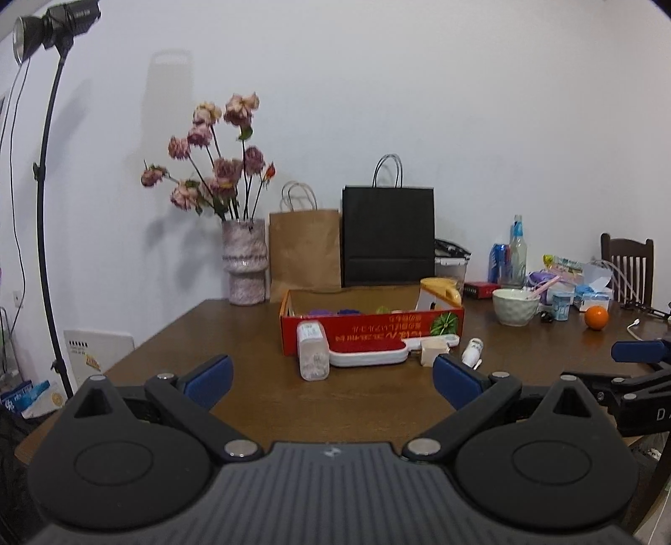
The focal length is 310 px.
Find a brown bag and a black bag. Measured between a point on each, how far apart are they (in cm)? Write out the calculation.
Brown bag: at (304, 239), depth ≈ 89.0 cm
Black bag: at (388, 224), depth ≈ 84.0 cm
Offset in the image plane ≈ 23.5 cm
Depth offset = 89.0 - 84.0 = 5.0 cm
Total distance = √(offset in the image plane² + depth offset²) = √(23.5² + 5.0²) = 24.0 cm
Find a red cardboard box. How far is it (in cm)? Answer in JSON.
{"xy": [401, 317], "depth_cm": 52.7}
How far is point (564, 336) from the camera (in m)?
0.54
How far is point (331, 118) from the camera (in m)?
0.89
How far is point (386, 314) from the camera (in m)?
0.52
